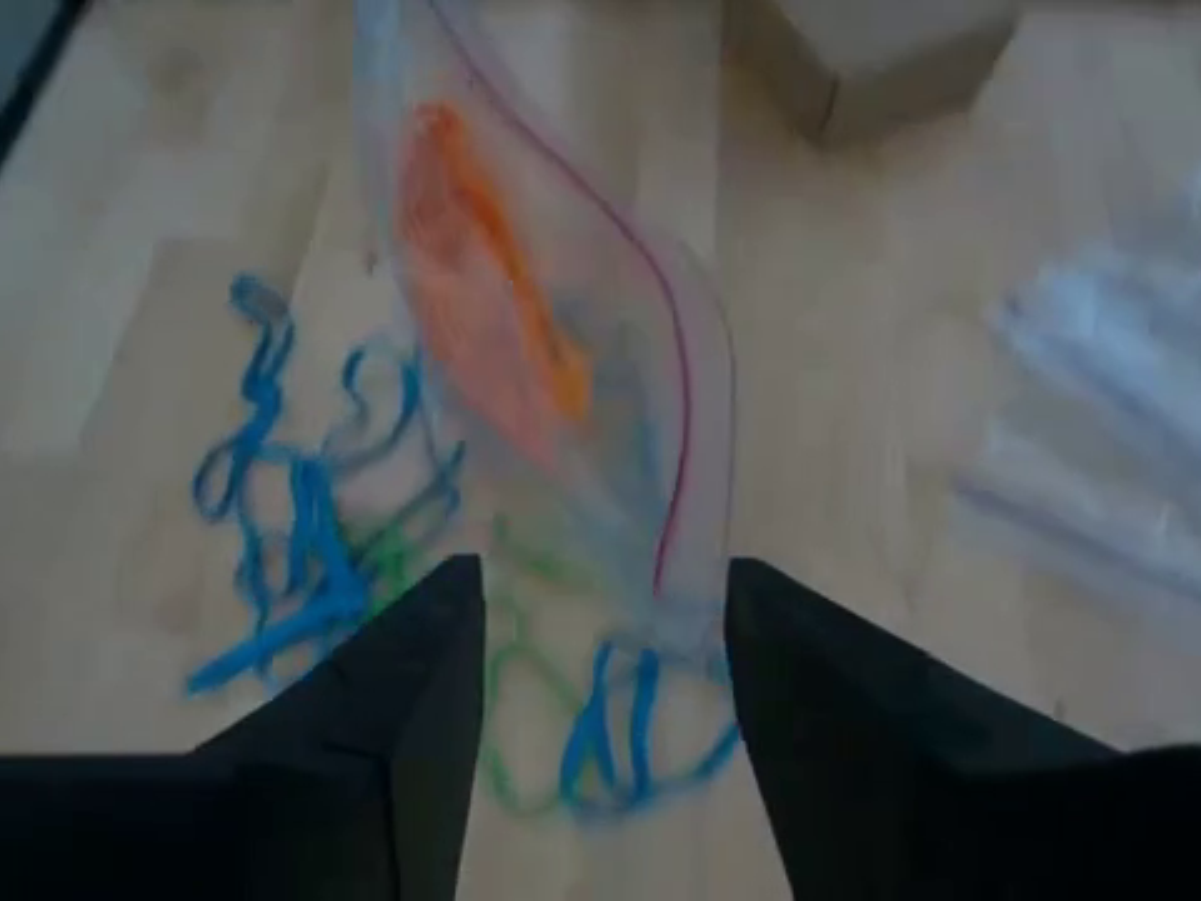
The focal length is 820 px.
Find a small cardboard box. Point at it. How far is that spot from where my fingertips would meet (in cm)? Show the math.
Where the fingertips would meet: at (599, 592), depth ≈ 10.9 cm
Small cardboard box: at (871, 63), depth ≈ 39.5 cm
Forward = object depth - fingertip depth = 39.5 - 10.9 = 28.6 cm
Right of the fingertips ≈ 16.2 cm
Down from the fingertips ≈ -20.9 cm
Total distance = sqrt(forward^2 + right^2 + down^2) = sqrt(28.6^2 + 16.2^2 + (-20.9)^2) = 39.0 cm
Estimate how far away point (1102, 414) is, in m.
0.36
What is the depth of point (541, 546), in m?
0.35
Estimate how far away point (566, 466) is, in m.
0.37
